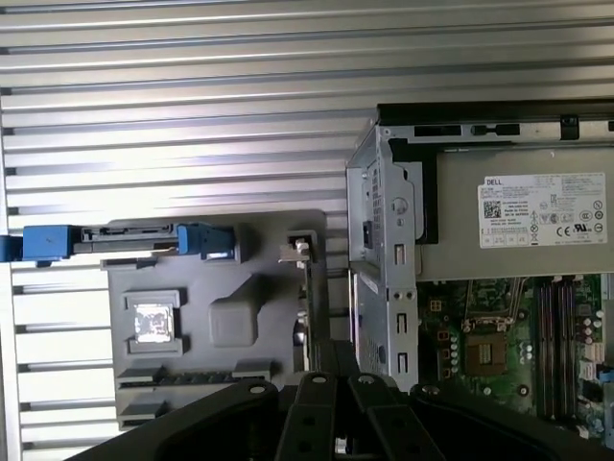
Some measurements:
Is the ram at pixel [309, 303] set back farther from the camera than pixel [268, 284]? no
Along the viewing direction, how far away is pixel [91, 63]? 37.7 centimetres
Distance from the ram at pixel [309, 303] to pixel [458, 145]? 15.8 centimetres
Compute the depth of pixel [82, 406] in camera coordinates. 38.1 centimetres
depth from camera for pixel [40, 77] 37.7 centimetres
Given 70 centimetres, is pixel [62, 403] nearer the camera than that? yes
